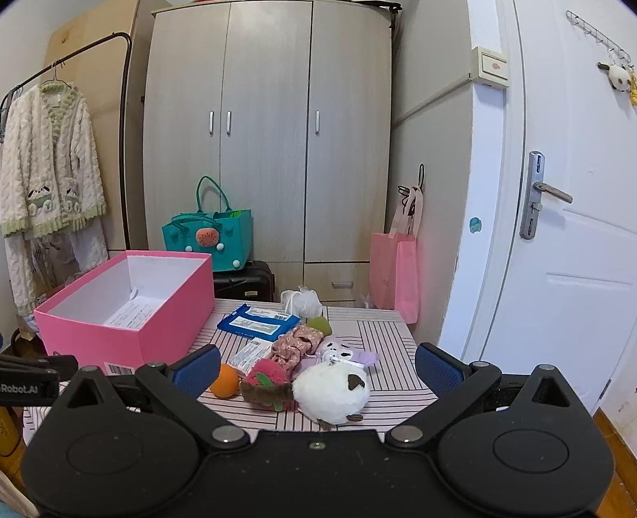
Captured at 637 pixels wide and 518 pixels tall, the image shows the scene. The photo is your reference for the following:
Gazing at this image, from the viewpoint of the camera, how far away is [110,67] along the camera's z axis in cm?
96.3

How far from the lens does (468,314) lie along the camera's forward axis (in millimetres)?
707

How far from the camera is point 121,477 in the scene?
34 millimetres

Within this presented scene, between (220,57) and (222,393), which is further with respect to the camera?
(220,57)

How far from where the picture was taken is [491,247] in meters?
0.652

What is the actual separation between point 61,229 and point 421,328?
1.441 meters

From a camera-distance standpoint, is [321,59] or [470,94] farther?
[321,59]

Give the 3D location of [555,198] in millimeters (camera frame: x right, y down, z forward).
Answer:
(613, -169, 597)

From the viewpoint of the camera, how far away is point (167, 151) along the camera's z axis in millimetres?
1089

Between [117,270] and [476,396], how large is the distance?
0.627 m

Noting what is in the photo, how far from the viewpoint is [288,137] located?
114.3 centimetres

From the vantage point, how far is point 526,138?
0.562m

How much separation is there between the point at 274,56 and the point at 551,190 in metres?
1.091

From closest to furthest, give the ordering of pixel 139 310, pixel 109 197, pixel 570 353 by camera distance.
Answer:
1. pixel 139 310
2. pixel 570 353
3. pixel 109 197

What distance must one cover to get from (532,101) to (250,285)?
42.08 inches

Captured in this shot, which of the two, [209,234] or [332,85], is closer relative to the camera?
[209,234]

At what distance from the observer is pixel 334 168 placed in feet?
3.960

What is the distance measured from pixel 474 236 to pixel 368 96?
803mm

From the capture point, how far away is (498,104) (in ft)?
1.807

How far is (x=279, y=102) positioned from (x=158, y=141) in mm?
525

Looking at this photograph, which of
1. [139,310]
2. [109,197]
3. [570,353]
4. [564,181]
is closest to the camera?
[139,310]

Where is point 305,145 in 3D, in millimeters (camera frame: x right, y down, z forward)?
(-52, -457, 1164)

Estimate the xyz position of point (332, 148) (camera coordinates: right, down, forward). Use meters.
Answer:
(0.056, -0.451, 1.181)
